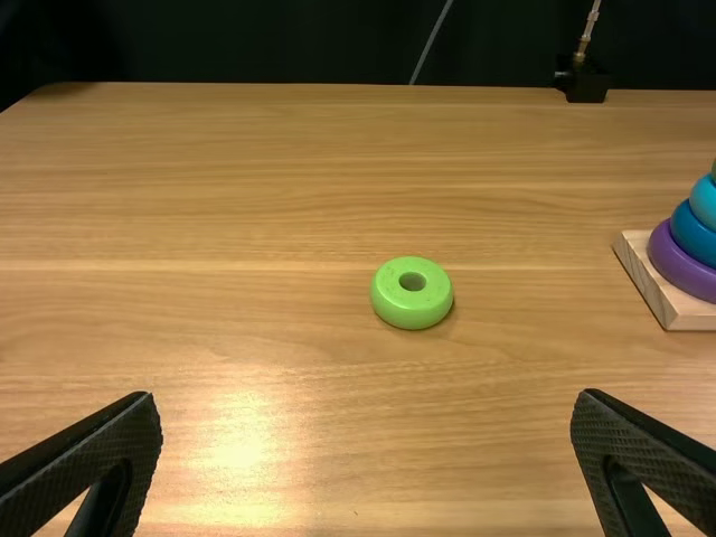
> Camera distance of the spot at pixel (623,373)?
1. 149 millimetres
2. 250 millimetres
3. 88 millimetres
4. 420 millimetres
2
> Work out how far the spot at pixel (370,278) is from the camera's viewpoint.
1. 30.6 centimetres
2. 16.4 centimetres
1
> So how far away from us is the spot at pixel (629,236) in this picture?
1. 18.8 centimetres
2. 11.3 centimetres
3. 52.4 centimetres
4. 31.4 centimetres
4
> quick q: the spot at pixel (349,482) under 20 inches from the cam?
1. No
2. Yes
2
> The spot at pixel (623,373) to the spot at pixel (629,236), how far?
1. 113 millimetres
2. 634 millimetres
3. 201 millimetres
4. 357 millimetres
1
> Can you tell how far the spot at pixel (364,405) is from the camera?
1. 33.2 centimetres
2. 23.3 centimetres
2
